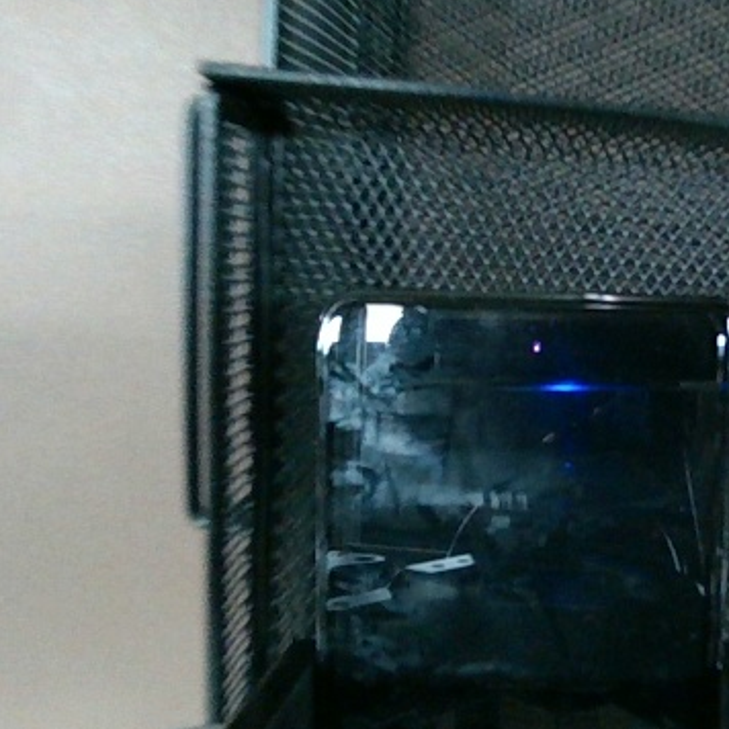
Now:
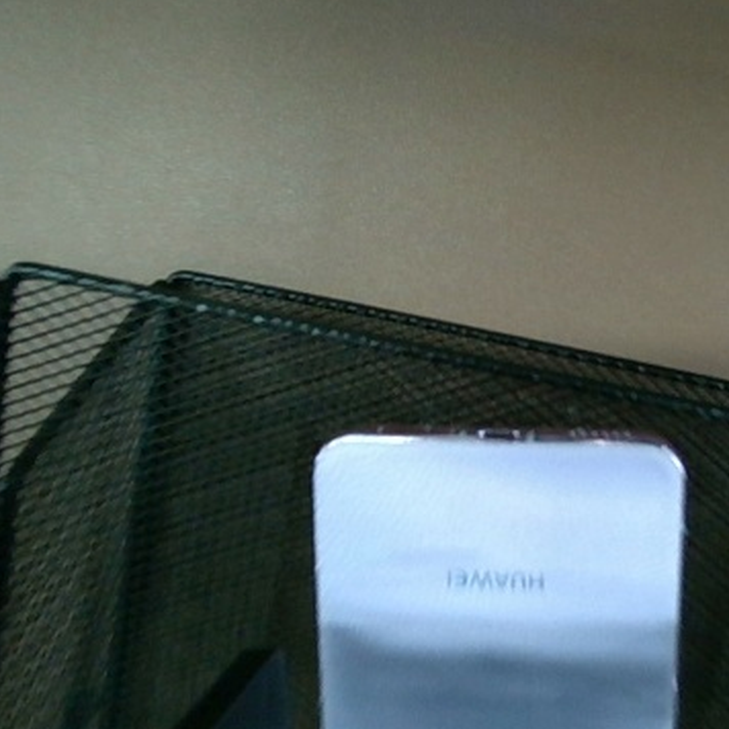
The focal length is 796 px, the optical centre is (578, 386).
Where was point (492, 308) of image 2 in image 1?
out of view
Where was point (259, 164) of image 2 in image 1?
out of view
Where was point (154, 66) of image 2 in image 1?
out of view
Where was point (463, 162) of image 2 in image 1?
out of view
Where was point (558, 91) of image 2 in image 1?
out of view
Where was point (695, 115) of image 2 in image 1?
out of view
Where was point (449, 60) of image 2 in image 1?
out of view
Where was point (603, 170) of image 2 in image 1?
out of view
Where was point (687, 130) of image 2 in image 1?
out of view
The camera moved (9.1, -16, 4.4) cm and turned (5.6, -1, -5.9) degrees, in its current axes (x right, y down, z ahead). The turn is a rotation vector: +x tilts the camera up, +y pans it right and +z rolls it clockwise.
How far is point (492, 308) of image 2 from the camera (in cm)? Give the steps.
In image 1: out of view, so can't triangulate
Depth ≈ 23.5 cm
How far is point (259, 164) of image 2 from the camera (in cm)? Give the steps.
In image 1: out of view, so can't triangulate
Depth ≈ 22.8 cm
